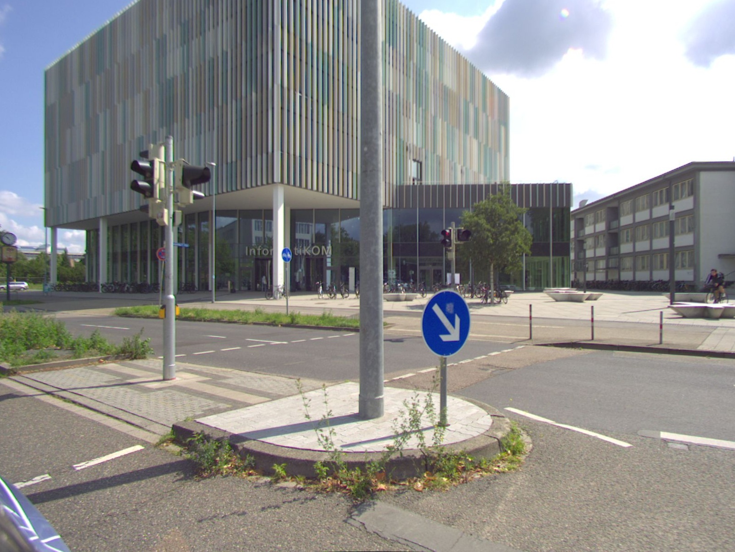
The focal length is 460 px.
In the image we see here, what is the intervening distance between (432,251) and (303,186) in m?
15.1

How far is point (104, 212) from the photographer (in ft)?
163

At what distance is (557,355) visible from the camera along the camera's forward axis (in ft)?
33.9

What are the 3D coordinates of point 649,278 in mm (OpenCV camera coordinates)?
(30088, 282, 48423)

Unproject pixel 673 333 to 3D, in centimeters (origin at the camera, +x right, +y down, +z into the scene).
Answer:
(897, 164, 1328)

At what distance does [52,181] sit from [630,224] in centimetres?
7091

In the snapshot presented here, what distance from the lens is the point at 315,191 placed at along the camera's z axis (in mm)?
35406

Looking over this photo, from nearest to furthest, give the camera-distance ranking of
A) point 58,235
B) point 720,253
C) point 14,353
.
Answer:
point 14,353, point 720,253, point 58,235

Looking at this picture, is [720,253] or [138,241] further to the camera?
[138,241]

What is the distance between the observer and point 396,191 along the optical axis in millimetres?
44355

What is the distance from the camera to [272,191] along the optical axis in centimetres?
3348

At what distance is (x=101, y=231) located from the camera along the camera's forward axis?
2008 inches

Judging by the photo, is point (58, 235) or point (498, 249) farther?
point (58, 235)

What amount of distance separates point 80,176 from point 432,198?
1617 inches

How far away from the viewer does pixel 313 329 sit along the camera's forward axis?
15.8 meters

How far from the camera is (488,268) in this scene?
24.5 m

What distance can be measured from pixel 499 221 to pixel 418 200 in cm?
2054

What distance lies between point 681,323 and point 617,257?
148 ft

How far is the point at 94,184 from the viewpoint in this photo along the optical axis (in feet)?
168

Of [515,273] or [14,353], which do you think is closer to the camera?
[14,353]

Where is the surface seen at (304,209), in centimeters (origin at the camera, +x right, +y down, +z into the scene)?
(-569, -581, 4169)

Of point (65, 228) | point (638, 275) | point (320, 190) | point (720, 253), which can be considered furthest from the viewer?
point (65, 228)

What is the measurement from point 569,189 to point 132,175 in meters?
42.6
